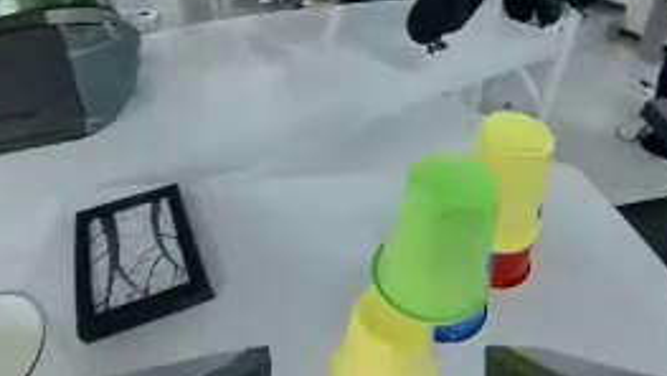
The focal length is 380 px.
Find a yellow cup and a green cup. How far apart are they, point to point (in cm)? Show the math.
Yellow cup: at (384, 367), depth ≈ 20.6 cm
Green cup: at (434, 260), depth ≈ 19.0 cm
Gap across the image ≈ 7.3 cm
Depth gap = 20.6 - 19.0 = 1.6 cm
Straight-line distance = sqrt(gap across the image^2 + depth gap^2) = sqrt(7.3^2 + 1.6^2) = 7.5 cm
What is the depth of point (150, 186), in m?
0.395
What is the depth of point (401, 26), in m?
1.054
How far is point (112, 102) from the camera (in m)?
0.484
